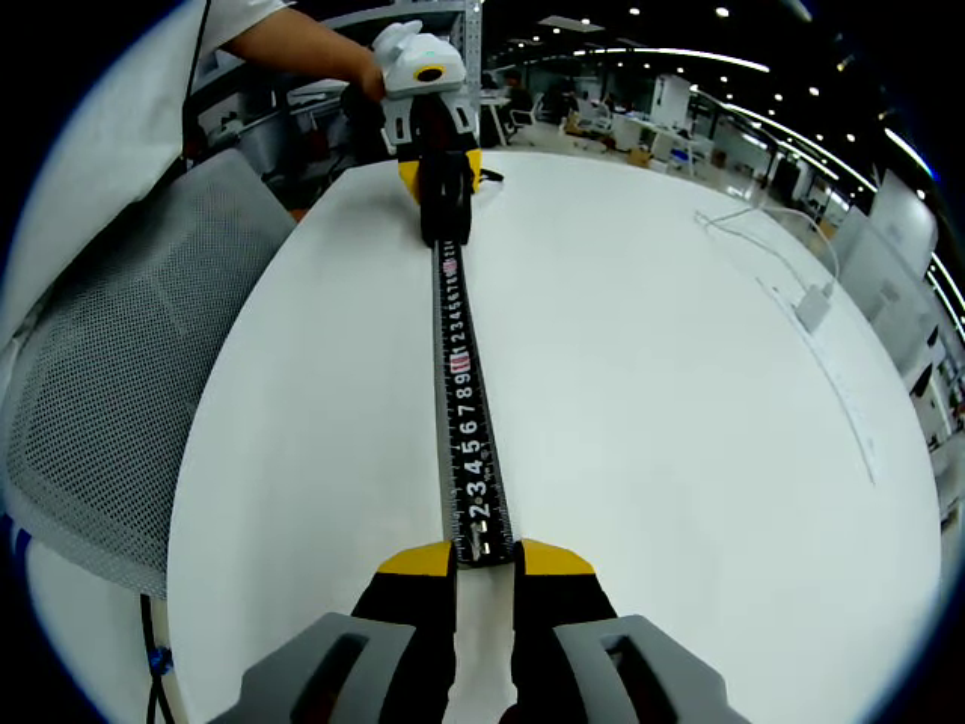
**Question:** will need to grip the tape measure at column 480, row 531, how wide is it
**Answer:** I'd estimate 2.5 centimetres.

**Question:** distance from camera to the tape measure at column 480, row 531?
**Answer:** About 11.8 centimetres from the camera.

